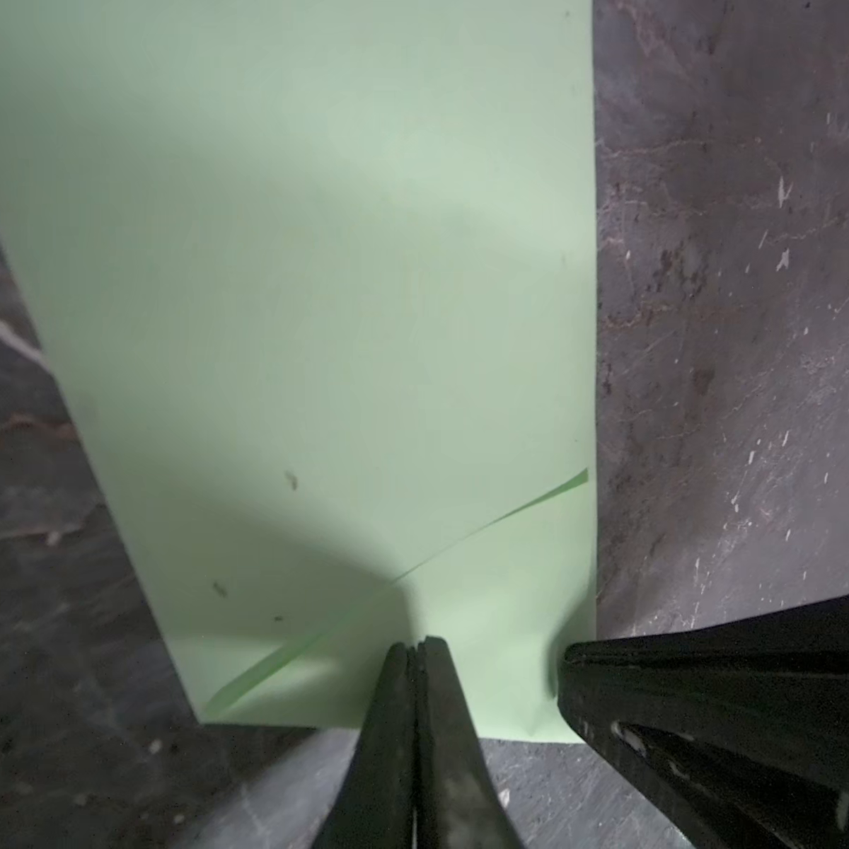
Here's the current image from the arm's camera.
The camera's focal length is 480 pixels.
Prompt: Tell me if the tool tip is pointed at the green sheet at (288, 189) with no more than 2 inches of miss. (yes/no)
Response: no

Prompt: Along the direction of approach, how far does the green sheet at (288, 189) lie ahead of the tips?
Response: 0.014 metres

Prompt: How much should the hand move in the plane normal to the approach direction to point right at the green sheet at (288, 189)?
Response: 0.018 metres left / 0.082 metres up

